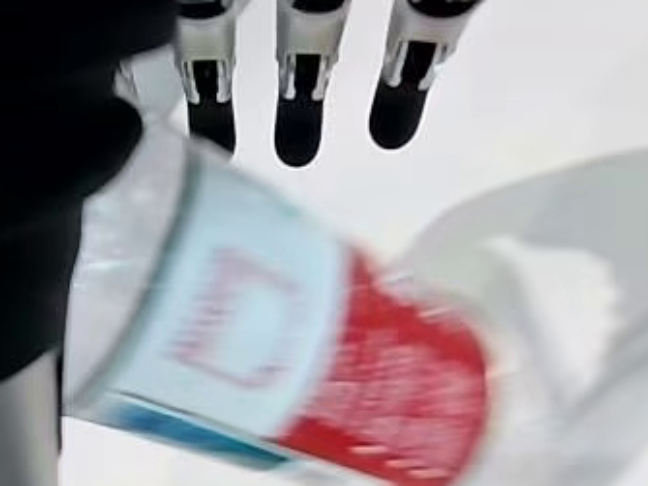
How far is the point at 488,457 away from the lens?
0.14 m

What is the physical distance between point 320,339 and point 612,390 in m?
0.09

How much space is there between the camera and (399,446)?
5.04 inches

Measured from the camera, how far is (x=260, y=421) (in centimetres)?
10.8

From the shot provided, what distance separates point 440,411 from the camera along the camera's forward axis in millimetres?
133

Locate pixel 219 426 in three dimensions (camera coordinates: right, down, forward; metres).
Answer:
(-0.018, 0.033, 0.105)

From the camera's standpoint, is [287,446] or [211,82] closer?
[287,446]

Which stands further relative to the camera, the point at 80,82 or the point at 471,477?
the point at 471,477

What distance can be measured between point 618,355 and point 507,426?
3.7 centimetres

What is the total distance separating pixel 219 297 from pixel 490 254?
127mm

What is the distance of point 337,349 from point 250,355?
19 mm

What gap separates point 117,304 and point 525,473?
110 millimetres

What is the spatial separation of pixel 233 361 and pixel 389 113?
101mm

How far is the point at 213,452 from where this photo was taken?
0.11 metres

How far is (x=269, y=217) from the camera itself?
11.2cm

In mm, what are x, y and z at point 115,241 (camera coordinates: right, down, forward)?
(-33, -1, 92)

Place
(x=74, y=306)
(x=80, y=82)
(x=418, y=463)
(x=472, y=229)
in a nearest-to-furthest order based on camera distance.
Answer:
(x=80, y=82) → (x=74, y=306) → (x=418, y=463) → (x=472, y=229)

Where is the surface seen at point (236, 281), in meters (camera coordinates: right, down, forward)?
(-0.015, 0.007, 0.104)

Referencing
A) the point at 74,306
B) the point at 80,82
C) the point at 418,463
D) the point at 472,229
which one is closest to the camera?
the point at 80,82

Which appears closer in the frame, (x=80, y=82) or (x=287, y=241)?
(x=80, y=82)

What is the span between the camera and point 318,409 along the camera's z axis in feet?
0.38

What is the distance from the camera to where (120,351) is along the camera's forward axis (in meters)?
0.09

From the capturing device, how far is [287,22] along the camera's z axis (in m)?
0.17
